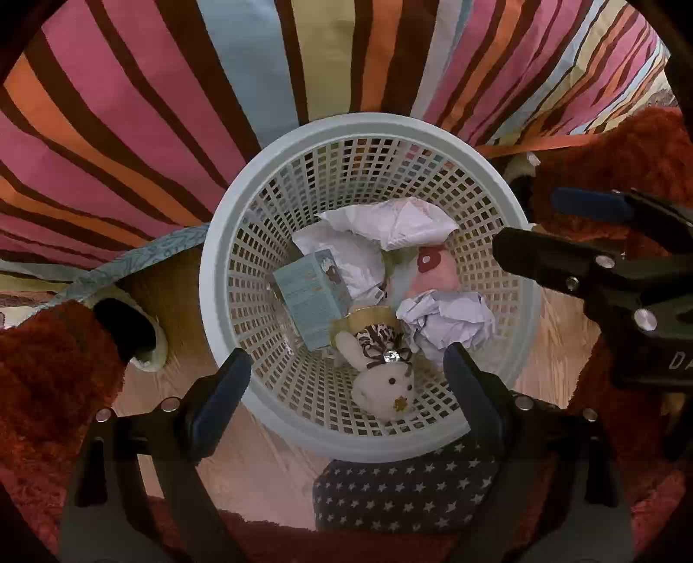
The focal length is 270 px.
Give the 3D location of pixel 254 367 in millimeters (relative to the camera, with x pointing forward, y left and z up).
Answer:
(160, 60, -55)

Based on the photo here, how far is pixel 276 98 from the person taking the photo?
0.121 meters

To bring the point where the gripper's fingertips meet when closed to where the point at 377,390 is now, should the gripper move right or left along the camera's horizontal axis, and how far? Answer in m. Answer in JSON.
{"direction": "right", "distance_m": 0.022}

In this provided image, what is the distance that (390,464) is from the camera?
200mm

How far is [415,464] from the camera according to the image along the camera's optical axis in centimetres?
18.1

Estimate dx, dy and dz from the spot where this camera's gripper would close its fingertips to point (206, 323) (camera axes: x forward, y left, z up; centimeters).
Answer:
(0.8, 8.1, 1.1)

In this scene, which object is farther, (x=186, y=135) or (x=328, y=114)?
(x=328, y=114)

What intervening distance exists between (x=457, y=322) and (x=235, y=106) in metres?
0.204

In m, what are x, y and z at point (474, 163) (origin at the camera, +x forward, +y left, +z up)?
(0.172, -0.097, 0.091)

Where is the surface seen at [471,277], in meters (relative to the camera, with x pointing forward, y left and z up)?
(0.237, -0.121, 0.005)

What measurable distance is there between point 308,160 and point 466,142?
0.646ft

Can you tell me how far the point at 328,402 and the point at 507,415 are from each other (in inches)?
6.33

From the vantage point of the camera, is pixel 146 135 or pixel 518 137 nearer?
pixel 146 135

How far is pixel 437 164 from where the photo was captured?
19.2 centimetres

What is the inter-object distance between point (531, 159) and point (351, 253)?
38.5 centimetres

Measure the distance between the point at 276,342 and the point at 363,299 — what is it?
10.1 centimetres

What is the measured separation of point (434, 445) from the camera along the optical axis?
156 mm

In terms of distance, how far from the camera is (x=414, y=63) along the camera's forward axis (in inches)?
4.63

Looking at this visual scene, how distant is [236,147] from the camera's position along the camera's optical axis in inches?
5.87

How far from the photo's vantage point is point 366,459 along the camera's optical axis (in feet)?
0.504

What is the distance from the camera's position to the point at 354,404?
208mm

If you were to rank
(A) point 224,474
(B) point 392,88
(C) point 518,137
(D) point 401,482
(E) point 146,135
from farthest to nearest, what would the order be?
(A) point 224,474
(C) point 518,137
(D) point 401,482
(B) point 392,88
(E) point 146,135

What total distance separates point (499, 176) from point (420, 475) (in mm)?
243

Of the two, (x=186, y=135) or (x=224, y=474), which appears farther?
(x=224, y=474)

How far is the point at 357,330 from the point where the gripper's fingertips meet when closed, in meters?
0.077

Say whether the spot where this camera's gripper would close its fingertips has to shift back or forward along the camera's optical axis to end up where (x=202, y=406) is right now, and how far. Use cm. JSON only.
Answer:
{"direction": "back", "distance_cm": 6.2}

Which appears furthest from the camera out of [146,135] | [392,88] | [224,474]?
[224,474]
